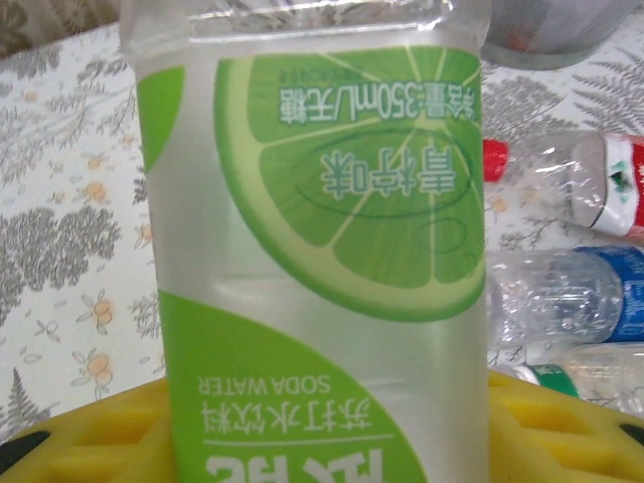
For a 80 millimeters opening, is the lime-green label at (349,150) narrow enough? True or false?
Answer:
true
Which is farther out, the dark blue label at (627,259) or the lime-green label at (349,150)?
Answer:
dark blue label
